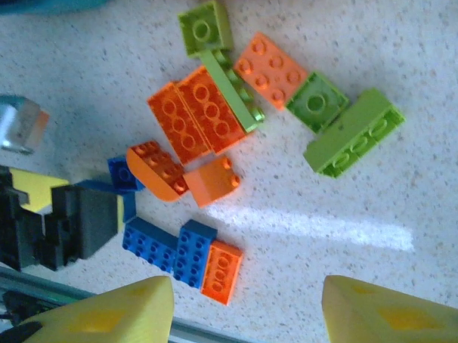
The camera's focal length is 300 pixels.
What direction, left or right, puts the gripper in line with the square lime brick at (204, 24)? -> Left, judging by the image.
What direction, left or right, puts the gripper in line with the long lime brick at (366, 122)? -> Right, judging by the image.
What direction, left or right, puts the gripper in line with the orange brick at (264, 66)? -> Right, judging by the image.
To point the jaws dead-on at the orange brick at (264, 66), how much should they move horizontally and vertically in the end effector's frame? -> You'd move 13 millimeters right and 53 millimeters up.
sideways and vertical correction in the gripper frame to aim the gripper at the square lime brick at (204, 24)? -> It's 30 millimeters left and 79 millimeters up.
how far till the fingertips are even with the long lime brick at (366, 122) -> 112 millimeters along the approach axis.
